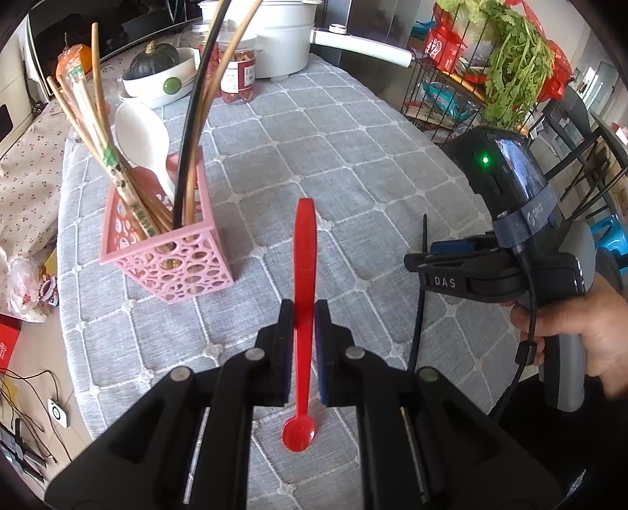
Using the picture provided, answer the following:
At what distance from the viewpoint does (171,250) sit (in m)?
0.132

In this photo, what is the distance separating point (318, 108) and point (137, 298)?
1.223 feet

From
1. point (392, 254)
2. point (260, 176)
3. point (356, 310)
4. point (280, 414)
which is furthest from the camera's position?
point (260, 176)

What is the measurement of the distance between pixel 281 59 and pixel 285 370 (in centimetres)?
47.5

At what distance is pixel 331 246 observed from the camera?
23.6 centimetres

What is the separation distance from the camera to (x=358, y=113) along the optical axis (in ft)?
1.167

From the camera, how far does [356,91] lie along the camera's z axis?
39.4cm

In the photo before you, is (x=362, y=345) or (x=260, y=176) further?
(x=260, y=176)

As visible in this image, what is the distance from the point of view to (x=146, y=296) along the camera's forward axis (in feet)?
0.632

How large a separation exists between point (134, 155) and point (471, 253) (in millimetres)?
247

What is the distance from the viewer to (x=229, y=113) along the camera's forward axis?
1.073 ft

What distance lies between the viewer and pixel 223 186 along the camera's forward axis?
0.259 metres

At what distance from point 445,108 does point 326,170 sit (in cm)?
35.3

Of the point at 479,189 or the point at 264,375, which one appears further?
the point at 479,189

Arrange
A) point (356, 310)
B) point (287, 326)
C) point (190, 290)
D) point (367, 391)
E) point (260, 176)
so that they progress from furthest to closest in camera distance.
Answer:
point (260, 176) → point (356, 310) → point (190, 290) → point (287, 326) → point (367, 391)

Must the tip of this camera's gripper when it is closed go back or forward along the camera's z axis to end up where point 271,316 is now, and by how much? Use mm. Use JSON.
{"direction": "forward", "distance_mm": 68}

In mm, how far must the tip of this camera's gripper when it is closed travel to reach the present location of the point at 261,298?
84

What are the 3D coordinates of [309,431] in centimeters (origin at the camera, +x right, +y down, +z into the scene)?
(0.4, 14.2, 14.6)

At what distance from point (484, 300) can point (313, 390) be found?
0.144 meters

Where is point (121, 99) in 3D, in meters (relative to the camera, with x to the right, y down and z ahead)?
(-0.336, -0.271, 0.284)

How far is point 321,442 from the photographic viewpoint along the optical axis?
0.486ft

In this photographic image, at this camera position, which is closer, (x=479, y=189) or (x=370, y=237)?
(x=479, y=189)

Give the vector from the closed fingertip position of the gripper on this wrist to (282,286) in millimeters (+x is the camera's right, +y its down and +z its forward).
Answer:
(-18, 0, 83)

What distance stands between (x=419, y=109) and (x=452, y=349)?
50.7 centimetres

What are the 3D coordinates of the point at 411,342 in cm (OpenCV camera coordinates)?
(9.9, 8.8, 19.4)

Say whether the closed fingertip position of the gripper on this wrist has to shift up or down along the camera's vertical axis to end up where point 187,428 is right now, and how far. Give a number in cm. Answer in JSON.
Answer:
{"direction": "down", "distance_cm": 1.8}

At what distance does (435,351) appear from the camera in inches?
7.38
